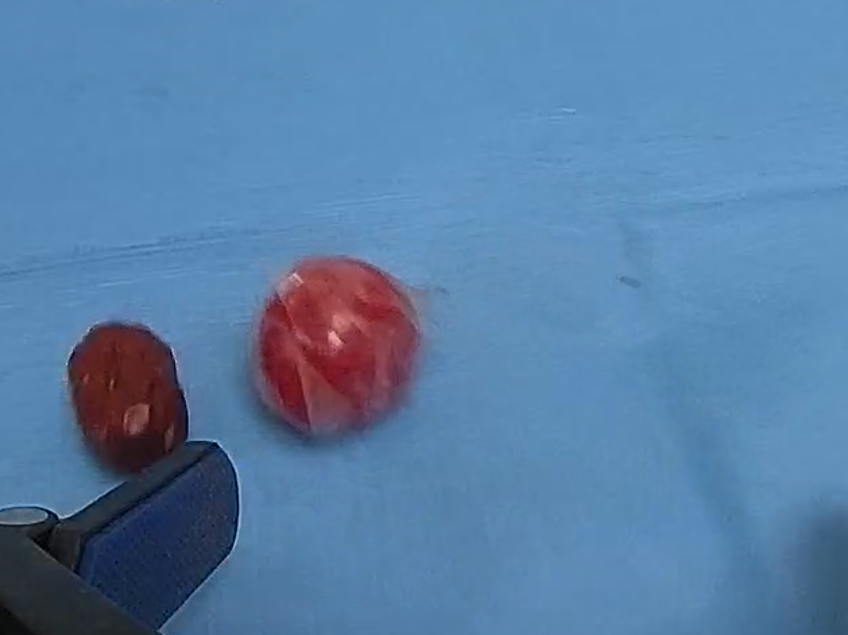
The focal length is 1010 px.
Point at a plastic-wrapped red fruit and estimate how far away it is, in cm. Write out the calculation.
Position in the image: (337, 348)
Edges: (337, 258), (337, 433)
Size in pixels = 433 − 258 = 175 px
Real size ≈ 3.0 cm
Depth = focal length × real size ÷ size in pixels = 1010 × 3.0 ÷ 175 = 17.3 cm
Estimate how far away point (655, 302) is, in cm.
19.8
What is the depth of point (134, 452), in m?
0.158
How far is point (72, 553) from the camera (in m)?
0.089
